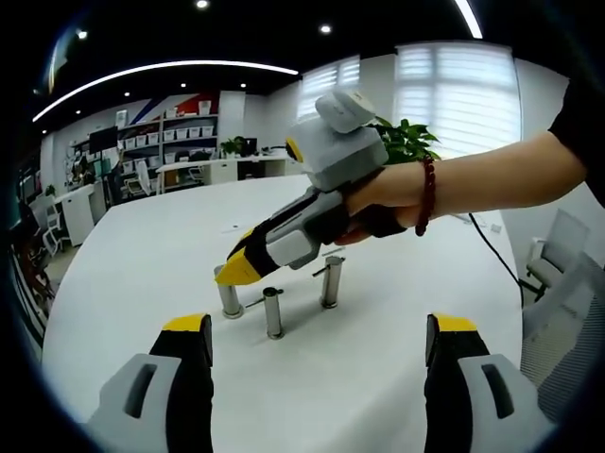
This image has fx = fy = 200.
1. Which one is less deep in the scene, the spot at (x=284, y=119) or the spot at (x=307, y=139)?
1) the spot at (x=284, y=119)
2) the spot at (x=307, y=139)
2
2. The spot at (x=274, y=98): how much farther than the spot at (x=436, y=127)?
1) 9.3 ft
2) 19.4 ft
1
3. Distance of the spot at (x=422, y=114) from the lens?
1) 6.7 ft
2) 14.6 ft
1
